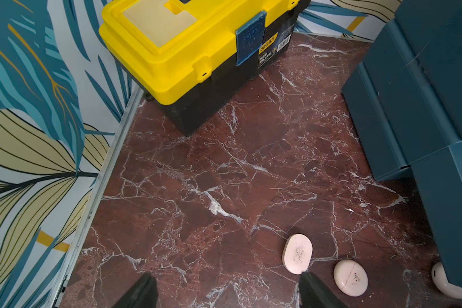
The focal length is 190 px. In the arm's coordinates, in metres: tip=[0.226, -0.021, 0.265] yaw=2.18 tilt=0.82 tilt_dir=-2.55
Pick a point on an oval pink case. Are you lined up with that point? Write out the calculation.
Oval pink case: pixel (297, 254)
Spot straight below the gripper: (224, 256)
Offset right in the picture ≈ 0.117 m
Offset up in the picture ≈ 0.005 m
Picture right, in the arm's axes = (cos(yaw), sin(yaw)) = (cos(2.18), sin(2.18)) = (-0.572, 0.820)
Picture up, in the arm's axes = (-sin(yaw), cos(yaw)) = (-0.820, -0.572)
Move = offset right × picture right + offset up × picture up = 0.117 × (-0.572, 0.820) + 0.005 × (-0.820, -0.572) = (-0.071, 0.093) m
Target = tip + move = (0.226, -0.021) + (-0.071, 0.093) = (0.155, 0.072) m
Distance to move = √((-0.071)² + 0.093²) = 0.117 m
Lined up (within 0.02 m)? 0.117 ≥ 0.02, so no
